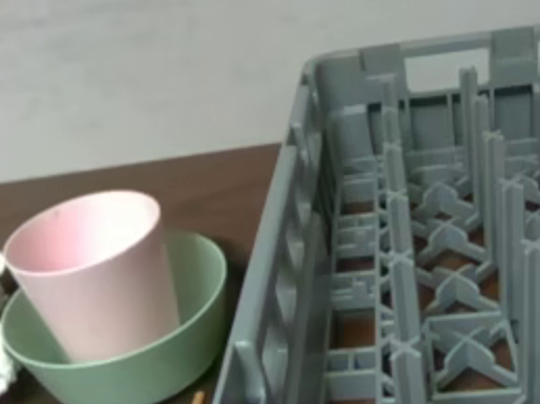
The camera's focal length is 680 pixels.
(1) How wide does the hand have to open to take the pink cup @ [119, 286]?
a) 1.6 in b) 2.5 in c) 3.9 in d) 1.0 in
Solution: b) 2.5 in
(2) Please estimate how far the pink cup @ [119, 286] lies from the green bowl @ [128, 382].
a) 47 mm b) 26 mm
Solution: a) 47 mm
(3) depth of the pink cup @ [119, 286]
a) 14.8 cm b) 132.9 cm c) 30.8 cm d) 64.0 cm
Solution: c) 30.8 cm
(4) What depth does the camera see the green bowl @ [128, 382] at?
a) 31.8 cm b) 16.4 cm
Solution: a) 31.8 cm
